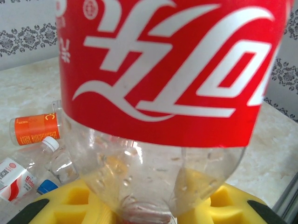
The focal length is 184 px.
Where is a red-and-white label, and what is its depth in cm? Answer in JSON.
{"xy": [163, 70], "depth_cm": 4.5}
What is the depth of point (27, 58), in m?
0.57
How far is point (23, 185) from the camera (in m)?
0.30
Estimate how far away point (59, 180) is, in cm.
34.4
